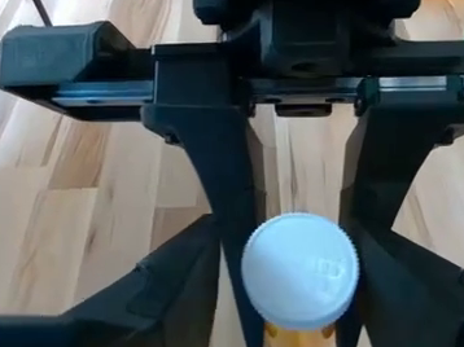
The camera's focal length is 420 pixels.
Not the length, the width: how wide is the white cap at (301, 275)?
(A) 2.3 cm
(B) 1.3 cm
(A) 2.3 cm
